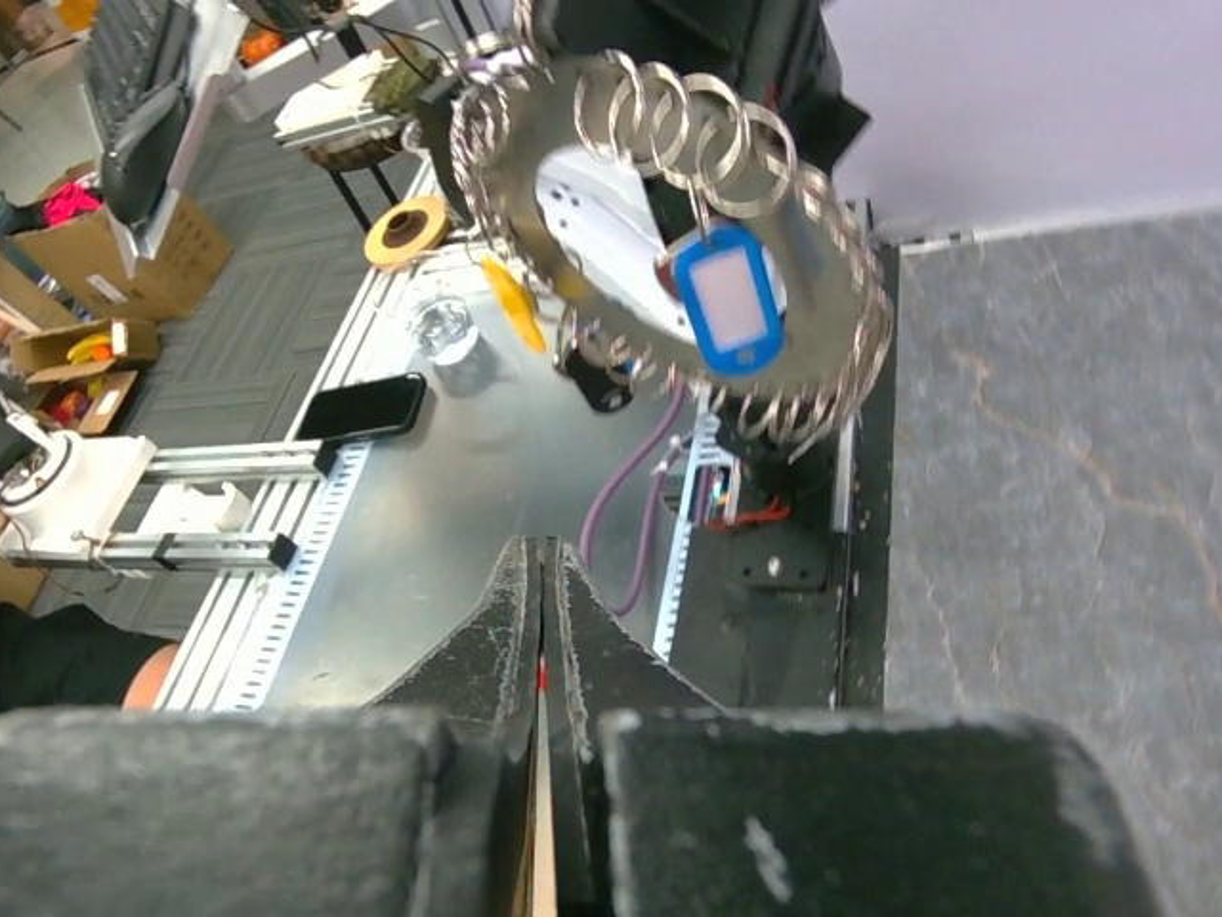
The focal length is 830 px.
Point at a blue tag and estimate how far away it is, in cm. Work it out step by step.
Position in the image: (722, 277)
Edges: (688, 315), (770, 287)
Span in pixels = √((770 − 688)² + (315 − 287)²) = 87 px
Real span ≈ 2.3 cm
Distance = focal length × real span ÷ span in pixels = 830 × 2.3 ÷ 87 = 21.9 cm
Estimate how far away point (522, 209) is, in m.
0.237
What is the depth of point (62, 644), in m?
0.884
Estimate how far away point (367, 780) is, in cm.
3.3
